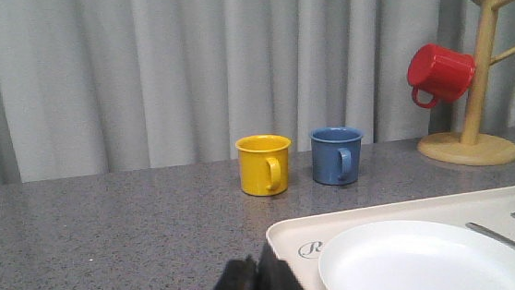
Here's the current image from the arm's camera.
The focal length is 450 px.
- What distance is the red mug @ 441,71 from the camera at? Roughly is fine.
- Around 68 centimeters.
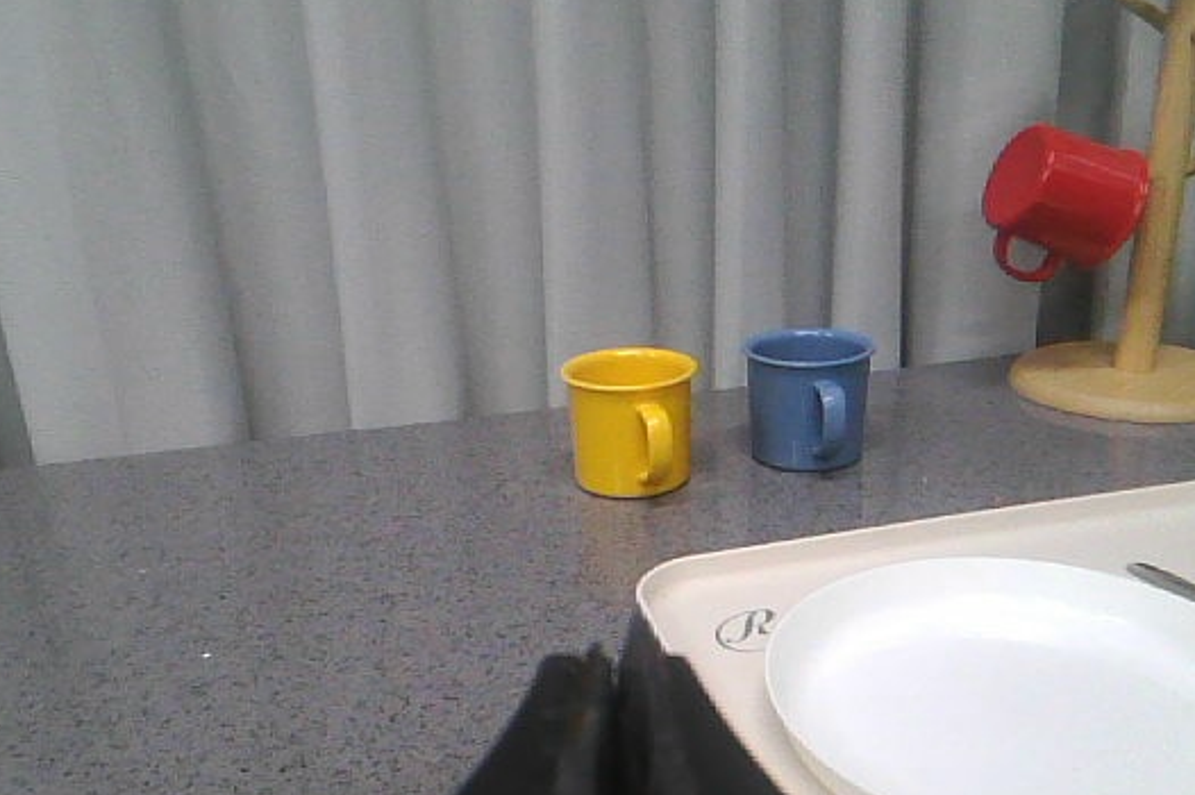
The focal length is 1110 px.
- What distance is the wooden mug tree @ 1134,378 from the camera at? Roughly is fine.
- Around 76 centimeters.
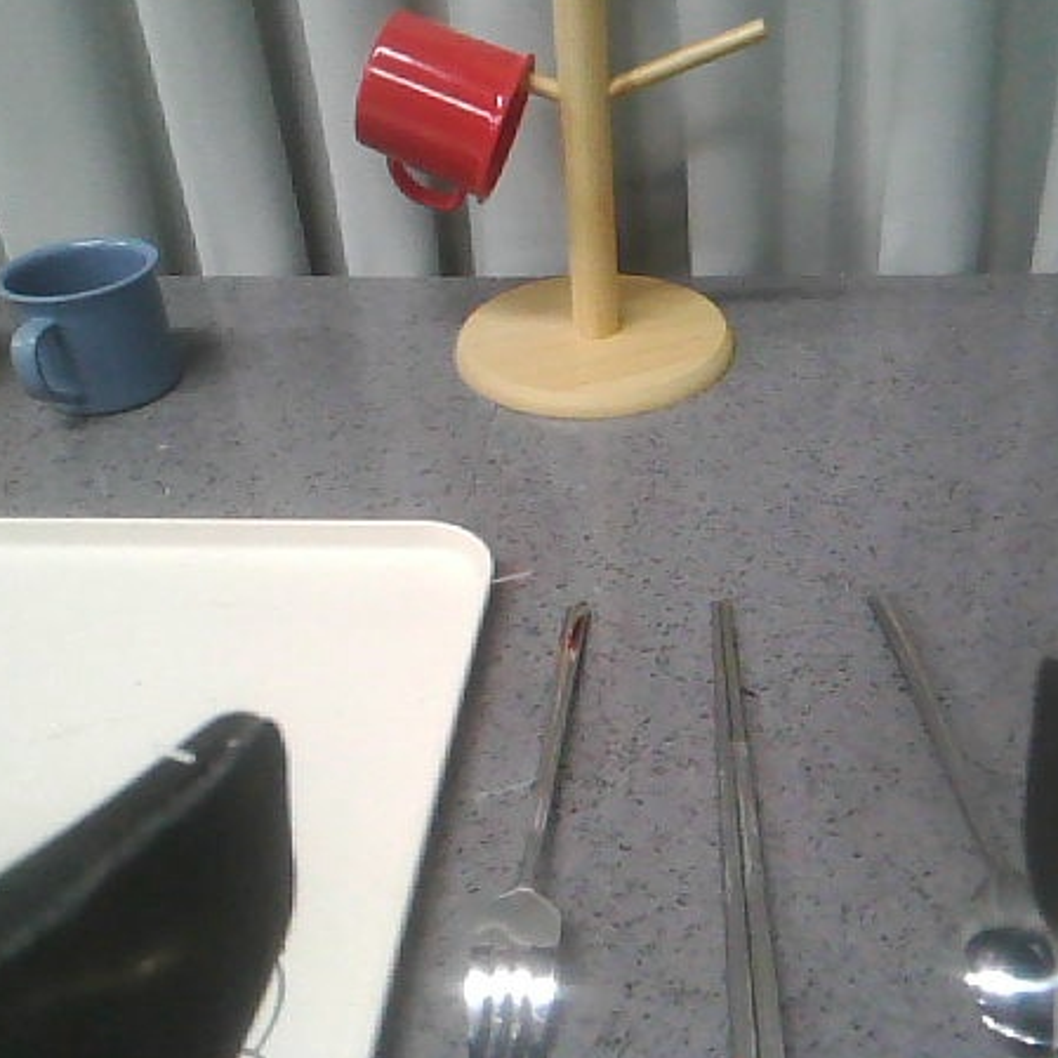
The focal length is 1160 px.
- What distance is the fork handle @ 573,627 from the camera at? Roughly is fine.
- Around 44 centimeters.
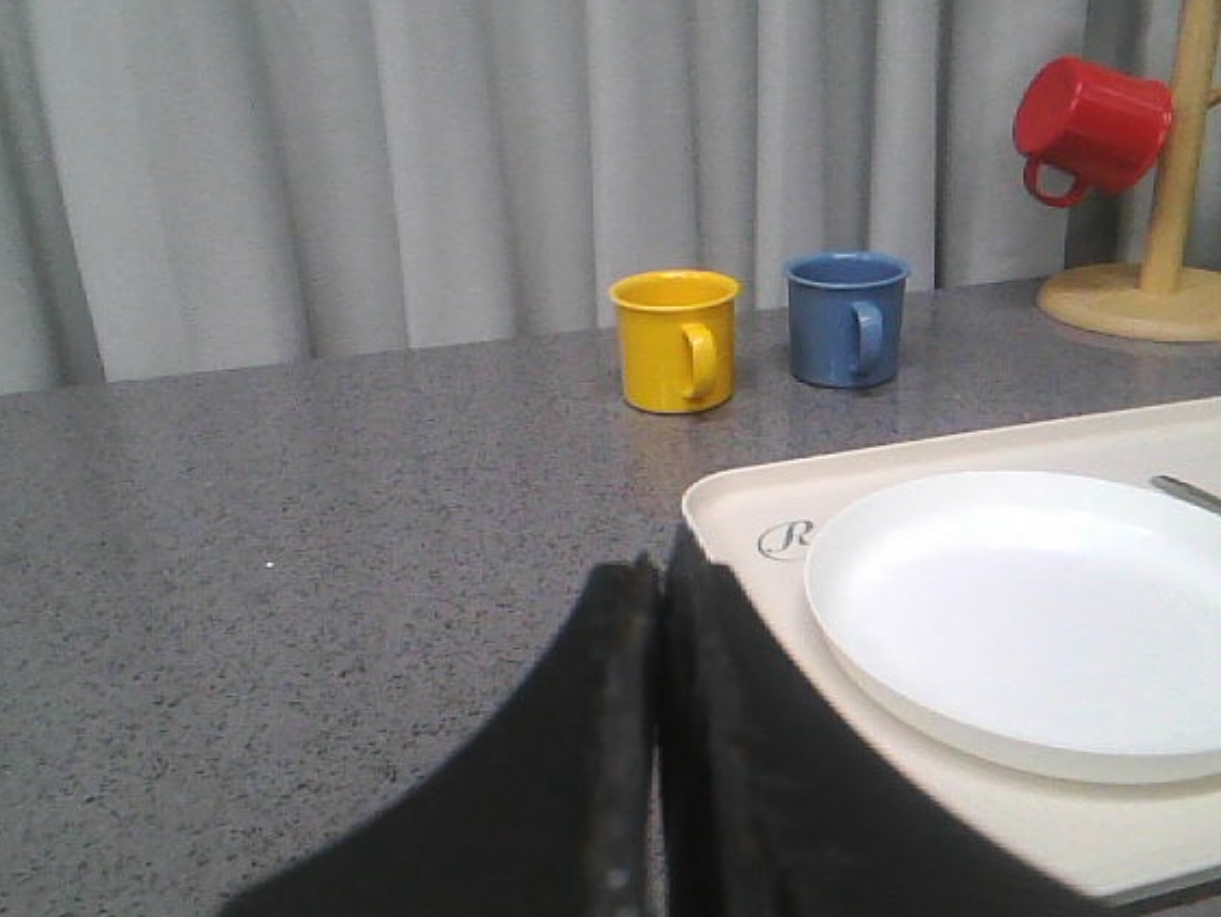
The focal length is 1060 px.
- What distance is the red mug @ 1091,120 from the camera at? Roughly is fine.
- Around 68 centimeters.
